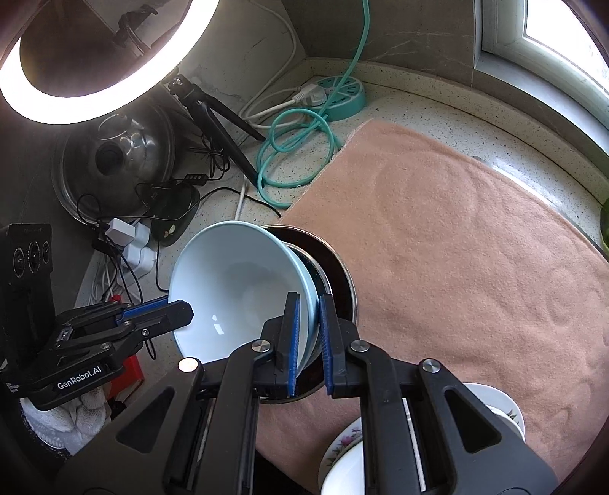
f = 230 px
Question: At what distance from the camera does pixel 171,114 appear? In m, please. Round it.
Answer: 0.38 m.

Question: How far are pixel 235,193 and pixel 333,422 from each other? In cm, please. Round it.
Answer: 35 cm.

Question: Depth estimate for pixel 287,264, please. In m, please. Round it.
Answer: 0.15 m.

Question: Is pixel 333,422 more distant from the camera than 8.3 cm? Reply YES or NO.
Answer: YES.

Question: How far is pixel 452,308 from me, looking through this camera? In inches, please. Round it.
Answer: 7 in.

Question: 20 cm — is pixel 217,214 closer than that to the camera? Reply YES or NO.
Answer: NO.

